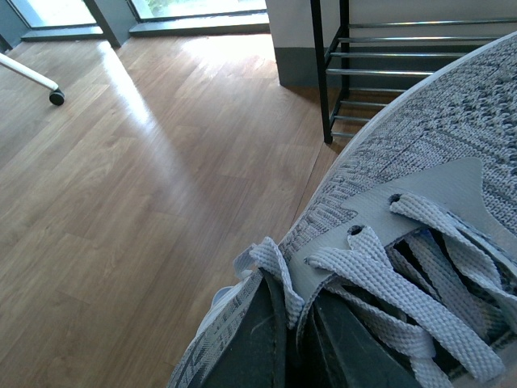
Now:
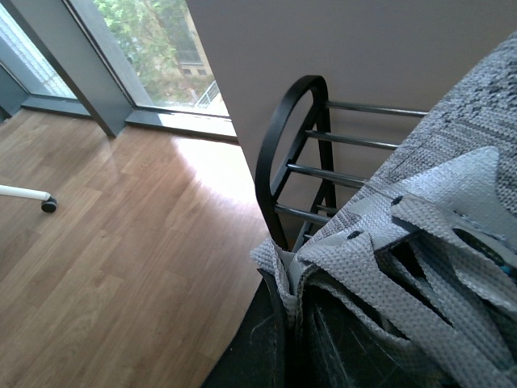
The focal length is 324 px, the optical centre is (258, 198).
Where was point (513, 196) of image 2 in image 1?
moved
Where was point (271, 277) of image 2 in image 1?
on the gripper
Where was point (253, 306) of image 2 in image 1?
on the gripper
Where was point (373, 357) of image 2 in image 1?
on the gripper
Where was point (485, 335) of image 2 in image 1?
on the gripper
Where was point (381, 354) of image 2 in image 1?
on the gripper
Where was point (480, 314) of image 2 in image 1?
on the gripper
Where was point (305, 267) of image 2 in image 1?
on the gripper
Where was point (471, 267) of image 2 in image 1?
on the gripper
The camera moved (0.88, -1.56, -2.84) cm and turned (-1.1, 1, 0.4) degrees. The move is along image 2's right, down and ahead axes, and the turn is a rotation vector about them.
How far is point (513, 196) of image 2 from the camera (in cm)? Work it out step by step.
In image 1: it moved, so can't triangulate
Depth ≈ 9.6 cm
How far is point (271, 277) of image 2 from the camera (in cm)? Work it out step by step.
In image 1: it moves with the camera, so can't triangulate
Depth ≈ 7.8 cm
